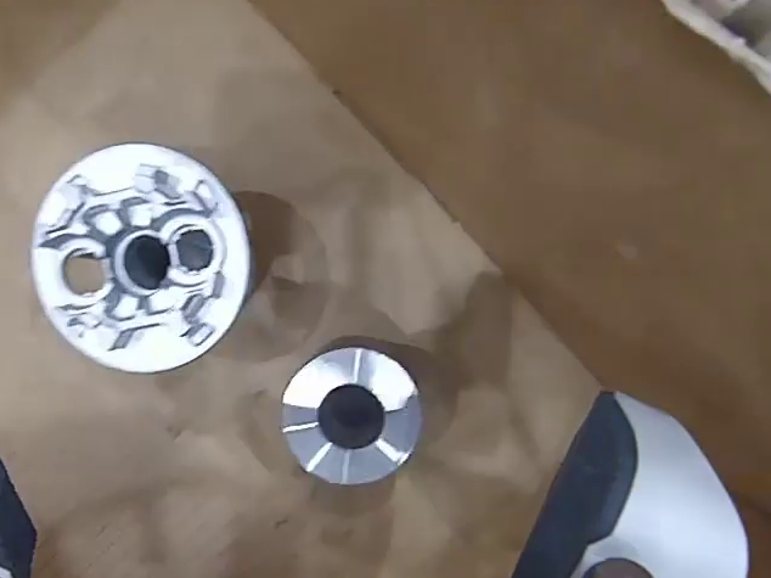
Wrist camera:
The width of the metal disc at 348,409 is 3.8 centimeters.
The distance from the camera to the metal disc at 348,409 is 16.7 centimeters.
